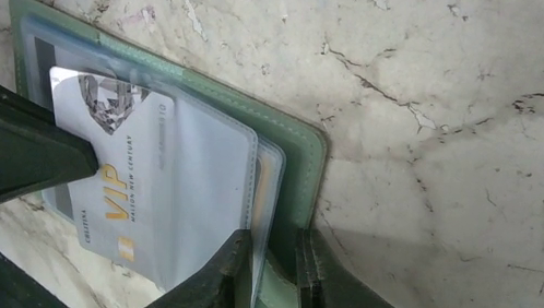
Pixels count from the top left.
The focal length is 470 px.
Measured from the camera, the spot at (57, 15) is 19.8 cm away.
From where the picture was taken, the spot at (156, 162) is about 17.4 cm away.
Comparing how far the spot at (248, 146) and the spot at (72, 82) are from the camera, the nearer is the spot at (248, 146).
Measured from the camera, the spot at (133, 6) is 17.0 cm away.
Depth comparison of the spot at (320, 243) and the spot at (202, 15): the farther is the spot at (202, 15).
